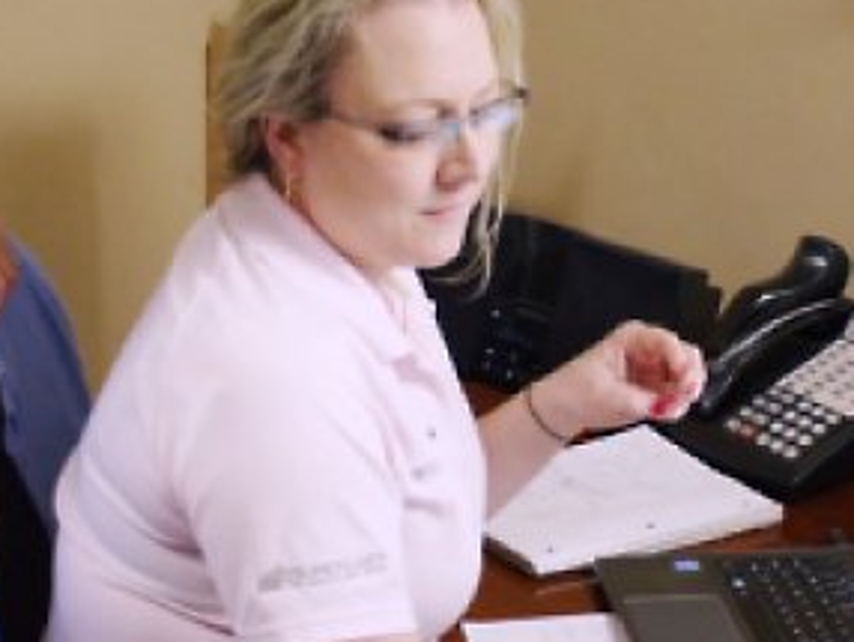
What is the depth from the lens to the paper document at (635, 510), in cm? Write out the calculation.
Edge pixels: (490, 547), (756, 490)
Real size across the view ≈ 24.1 cm
Apparent size = √((756 − 490)² + (547 − 490)²) = 272 px
Focal length ≈ 2180 px
Distance from the camera = focal length × real size / apparent size = 2180 × 24.1 / 272 = 193.2 cm
